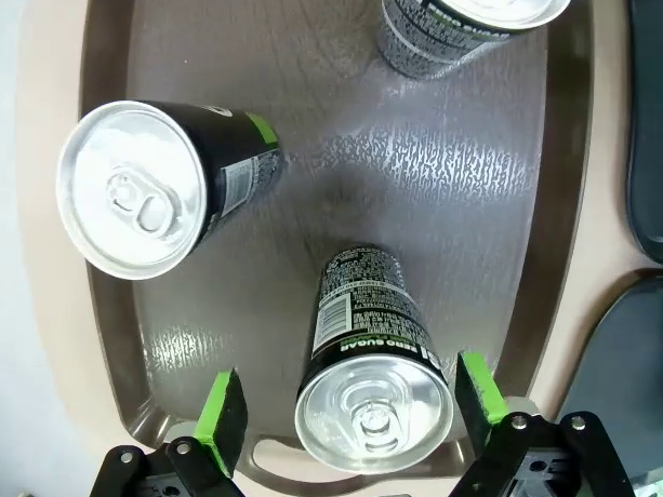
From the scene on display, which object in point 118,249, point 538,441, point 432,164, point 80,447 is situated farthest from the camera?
point 80,447

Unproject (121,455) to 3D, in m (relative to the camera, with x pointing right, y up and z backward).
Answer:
(-0.056, -0.054, -0.083)

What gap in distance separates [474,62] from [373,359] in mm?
172

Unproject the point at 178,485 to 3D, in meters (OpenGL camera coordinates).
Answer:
(-0.040, -0.061, -0.082)

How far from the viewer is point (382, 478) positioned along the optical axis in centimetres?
25.4

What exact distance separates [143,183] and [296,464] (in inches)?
9.92

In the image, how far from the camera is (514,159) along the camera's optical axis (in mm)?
206

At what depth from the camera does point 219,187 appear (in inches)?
4.23

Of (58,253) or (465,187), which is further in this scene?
(58,253)

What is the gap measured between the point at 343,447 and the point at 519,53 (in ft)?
0.717

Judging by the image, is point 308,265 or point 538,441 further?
point 308,265

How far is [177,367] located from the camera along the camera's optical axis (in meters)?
0.257

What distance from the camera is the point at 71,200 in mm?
100

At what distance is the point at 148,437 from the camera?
255mm

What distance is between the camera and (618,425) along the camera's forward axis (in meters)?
0.270

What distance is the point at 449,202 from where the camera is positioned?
215 mm

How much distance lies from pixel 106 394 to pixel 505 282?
1.041 feet
